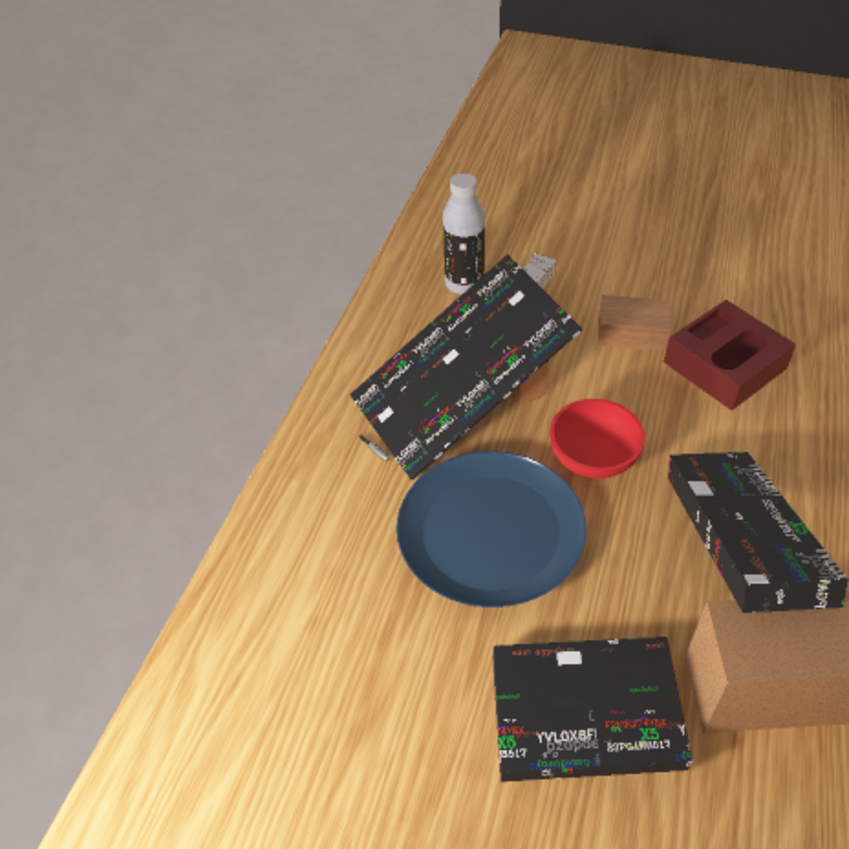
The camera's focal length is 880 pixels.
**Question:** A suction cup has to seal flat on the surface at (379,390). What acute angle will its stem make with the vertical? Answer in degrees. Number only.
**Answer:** 29

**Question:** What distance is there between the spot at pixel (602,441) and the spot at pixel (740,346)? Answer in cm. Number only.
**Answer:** 22.2

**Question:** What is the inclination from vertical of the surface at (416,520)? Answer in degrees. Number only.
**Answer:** 69

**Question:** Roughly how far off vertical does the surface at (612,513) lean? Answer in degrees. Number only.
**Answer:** 90

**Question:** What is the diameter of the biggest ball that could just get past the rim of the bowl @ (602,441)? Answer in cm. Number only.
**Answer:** 9.1

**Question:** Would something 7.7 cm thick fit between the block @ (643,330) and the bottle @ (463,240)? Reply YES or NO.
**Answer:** YES

